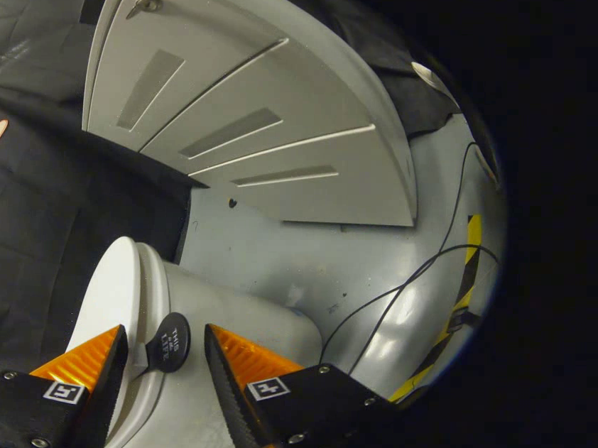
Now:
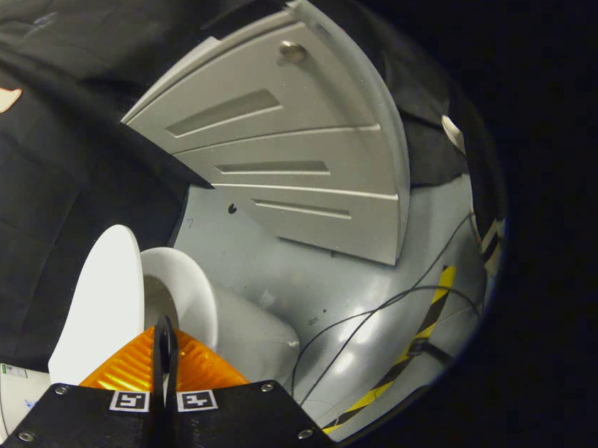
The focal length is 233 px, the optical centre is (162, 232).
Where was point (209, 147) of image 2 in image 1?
[161, 132]
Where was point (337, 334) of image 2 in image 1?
[364, 318]
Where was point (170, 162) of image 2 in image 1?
[161, 167]
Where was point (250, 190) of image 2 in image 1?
[224, 171]
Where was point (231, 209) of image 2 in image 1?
[231, 203]
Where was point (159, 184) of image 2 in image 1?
[161, 194]
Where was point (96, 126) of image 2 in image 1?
[85, 145]
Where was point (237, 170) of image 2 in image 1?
[200, 150]
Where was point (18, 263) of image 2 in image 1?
[29, 285]
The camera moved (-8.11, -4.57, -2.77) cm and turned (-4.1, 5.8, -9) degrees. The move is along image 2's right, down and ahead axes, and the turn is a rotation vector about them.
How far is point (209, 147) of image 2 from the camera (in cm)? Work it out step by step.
In image 1: (161, 132)
Lens distortion: too large to triangulate
Depth by eye ~ 35.0 cm
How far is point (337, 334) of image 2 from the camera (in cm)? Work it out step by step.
In image 1: (364, 318)
Lens distortion: too large to triangulate
Depth by eye ~ 41.5 cm
